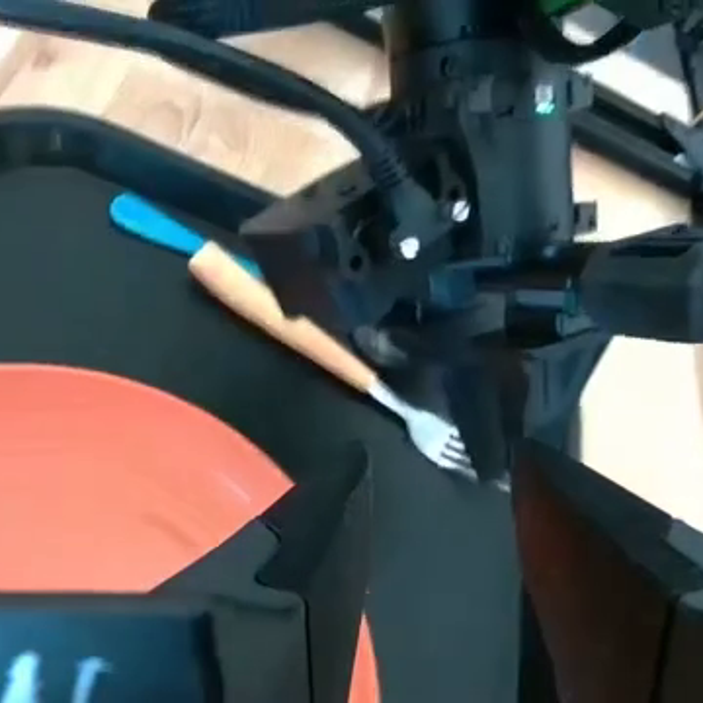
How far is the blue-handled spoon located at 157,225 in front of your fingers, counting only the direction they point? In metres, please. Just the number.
0.230

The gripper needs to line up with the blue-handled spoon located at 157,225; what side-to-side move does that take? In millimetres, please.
125 left

